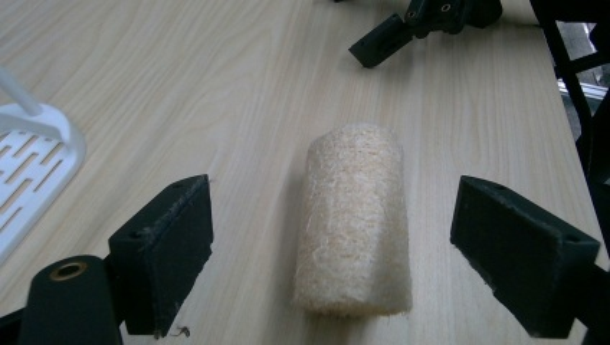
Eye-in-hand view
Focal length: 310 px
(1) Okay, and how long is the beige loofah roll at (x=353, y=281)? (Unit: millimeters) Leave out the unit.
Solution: 79
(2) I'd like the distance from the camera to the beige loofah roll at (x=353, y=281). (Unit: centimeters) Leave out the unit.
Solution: 11.0
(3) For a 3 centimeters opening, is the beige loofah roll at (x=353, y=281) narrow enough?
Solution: No
